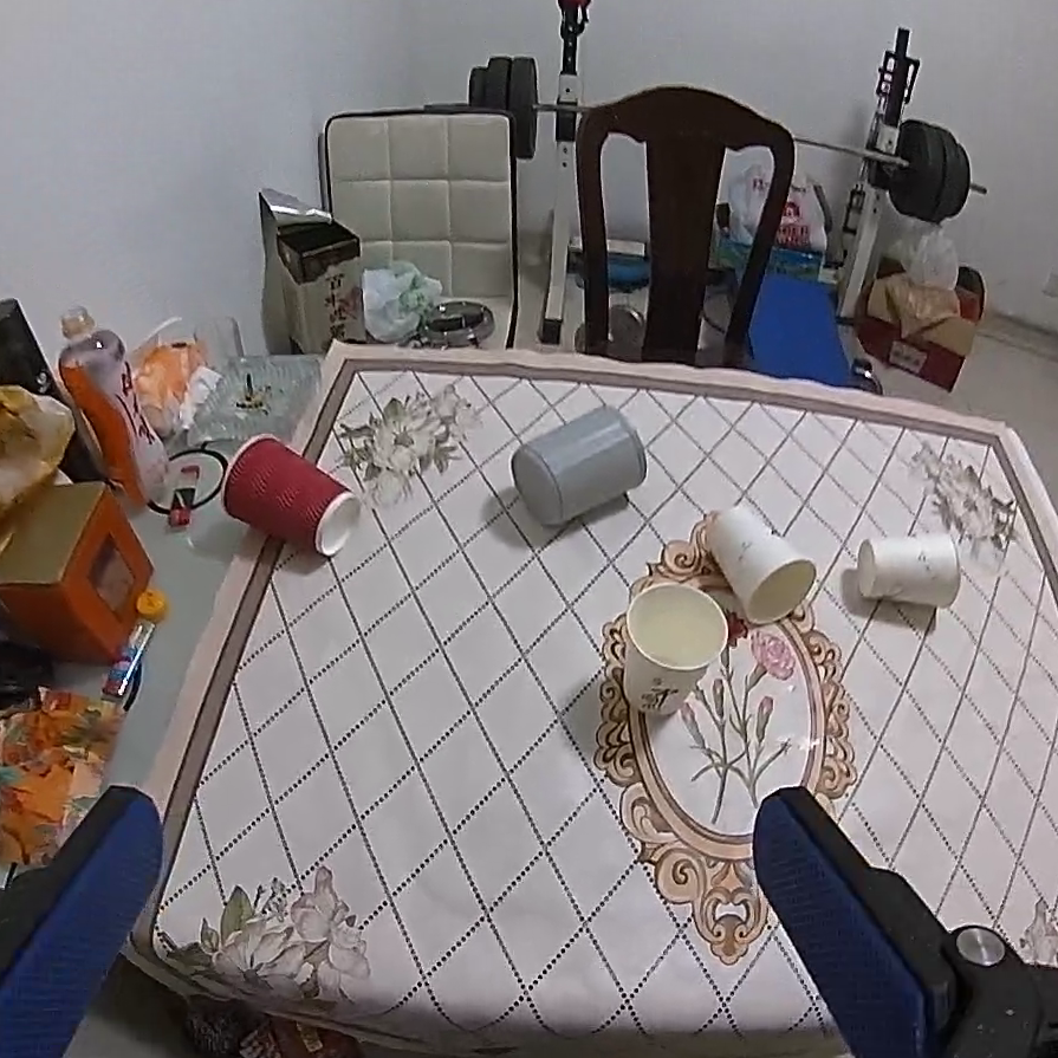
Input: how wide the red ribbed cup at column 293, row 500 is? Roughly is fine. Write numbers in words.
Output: seven centimetres
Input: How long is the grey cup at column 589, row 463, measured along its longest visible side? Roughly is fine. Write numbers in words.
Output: twelve centimetres
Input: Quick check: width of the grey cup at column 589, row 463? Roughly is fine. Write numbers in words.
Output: eight centimetres
